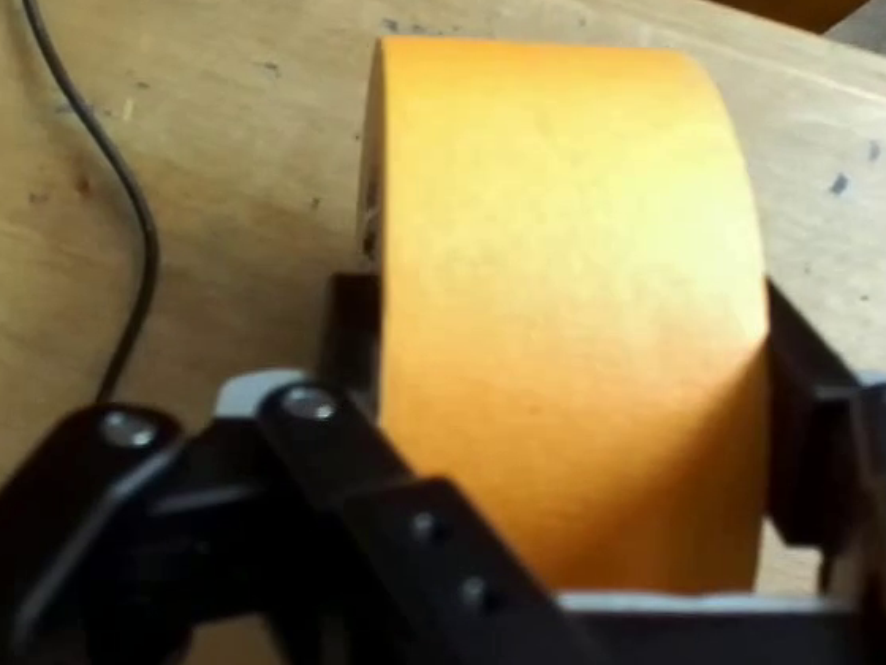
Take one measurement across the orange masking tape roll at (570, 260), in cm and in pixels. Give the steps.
Real span ≈ 4.9 cm
Edges: (378, 315), (766, 315)
Span in pixels = 766 - 378 = 388 px
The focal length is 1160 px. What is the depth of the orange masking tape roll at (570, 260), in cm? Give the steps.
Depth = focal length * real span / span in pixels = 1160 * 4.9 / 388 = 14.6 cm
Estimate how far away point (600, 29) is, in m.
0.270
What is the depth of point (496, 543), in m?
0.094
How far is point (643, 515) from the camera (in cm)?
14.2
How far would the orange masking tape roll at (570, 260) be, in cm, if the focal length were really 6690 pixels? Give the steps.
Depth = focal length * real span / span in pixels = 6690 * 4.9 / 388 = 84.5 cm
